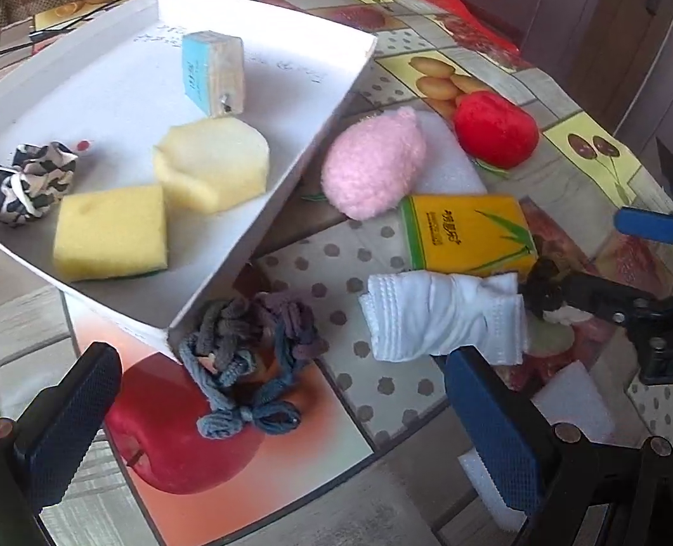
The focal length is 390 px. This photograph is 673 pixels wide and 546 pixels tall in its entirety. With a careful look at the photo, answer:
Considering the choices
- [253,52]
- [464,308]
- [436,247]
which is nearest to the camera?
[464,308]

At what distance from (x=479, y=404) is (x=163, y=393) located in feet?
0.449

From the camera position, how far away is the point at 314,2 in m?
0.418

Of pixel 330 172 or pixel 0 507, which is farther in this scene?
pixel 330 172

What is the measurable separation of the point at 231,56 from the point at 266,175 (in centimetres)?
7.8

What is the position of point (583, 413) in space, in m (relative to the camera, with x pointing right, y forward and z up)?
(0.140, 0.176, -0.079)

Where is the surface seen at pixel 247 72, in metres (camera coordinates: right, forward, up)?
(-0.072, 0.294, 0.170)

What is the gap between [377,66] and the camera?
34.7 centimetres

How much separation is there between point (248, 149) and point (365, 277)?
99 millimetres

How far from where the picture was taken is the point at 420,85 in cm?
34.1

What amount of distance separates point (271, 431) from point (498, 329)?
0.120m

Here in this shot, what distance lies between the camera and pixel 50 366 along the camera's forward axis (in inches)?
5.98

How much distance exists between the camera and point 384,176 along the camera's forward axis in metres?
0.203

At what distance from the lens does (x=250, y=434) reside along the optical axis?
0.529 ft

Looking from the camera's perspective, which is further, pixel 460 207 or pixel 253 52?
pixel 253 52

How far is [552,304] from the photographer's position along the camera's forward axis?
20.2 cm

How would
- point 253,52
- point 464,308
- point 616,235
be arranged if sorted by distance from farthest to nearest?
point 253,52, point 616,235, point 464,308

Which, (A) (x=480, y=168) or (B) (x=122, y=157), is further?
(A) (x=480, y=168)

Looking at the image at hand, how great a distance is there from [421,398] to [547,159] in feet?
0.863

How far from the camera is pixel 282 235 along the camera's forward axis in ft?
0.724

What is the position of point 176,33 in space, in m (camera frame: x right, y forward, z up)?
(-0.156, 0.316, 0.243)

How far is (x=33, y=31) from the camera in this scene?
0.314 meters

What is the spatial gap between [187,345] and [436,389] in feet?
0.402
